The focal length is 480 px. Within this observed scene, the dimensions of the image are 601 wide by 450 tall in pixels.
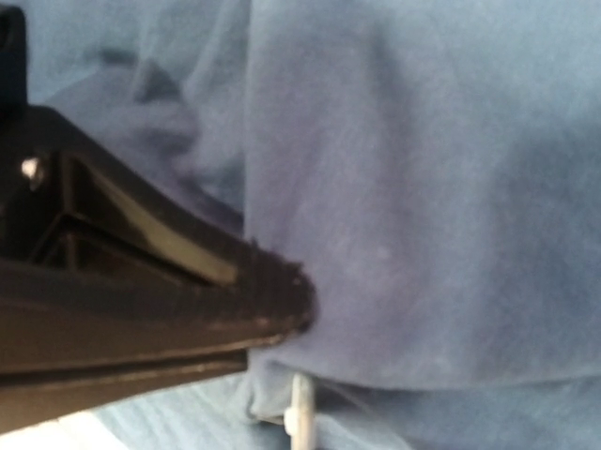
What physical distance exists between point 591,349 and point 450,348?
0.095ft

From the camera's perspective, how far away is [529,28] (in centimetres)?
8.4

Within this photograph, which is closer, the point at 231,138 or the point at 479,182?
the point at 479,182

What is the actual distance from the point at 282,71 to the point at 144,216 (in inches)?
1.73

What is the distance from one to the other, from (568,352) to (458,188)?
4.1 centimetres

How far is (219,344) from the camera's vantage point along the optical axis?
88 mm

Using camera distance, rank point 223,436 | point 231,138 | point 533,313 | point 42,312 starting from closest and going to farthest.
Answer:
point 42,312 < point 533,313 < point 231,138 < point 223,436

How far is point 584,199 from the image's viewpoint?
0.087 m

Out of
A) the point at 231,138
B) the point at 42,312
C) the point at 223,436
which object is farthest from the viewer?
the point at 223,436

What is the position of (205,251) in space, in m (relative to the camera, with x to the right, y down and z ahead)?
(-0.019, 0.006, 0.099)

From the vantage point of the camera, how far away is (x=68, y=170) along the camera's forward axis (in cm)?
10.0

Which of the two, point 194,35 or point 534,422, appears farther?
point 194,35

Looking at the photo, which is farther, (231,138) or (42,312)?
(231,138)

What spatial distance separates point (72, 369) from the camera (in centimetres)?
8.0

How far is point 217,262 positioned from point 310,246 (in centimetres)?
2.2

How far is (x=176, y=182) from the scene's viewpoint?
13.1 centimetres

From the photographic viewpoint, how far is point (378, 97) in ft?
0.329

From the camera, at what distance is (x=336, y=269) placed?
0.344ft

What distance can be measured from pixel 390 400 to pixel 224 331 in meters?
0.045

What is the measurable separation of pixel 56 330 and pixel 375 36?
0.084m

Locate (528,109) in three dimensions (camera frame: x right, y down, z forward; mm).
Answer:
(46, -23, 88)

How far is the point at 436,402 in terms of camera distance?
0.338 feet

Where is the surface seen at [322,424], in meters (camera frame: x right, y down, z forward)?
(0.007, 0.050, 0.115)
